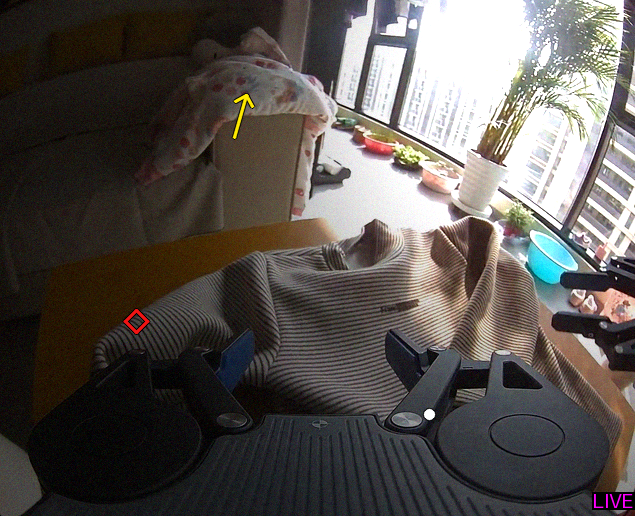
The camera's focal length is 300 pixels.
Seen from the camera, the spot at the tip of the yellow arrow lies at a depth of 56.2 cm.
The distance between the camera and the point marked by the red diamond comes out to 14.8 cm.
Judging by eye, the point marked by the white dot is 6.3 cm from the camera.
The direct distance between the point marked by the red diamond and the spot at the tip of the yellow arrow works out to 57.7 cm.
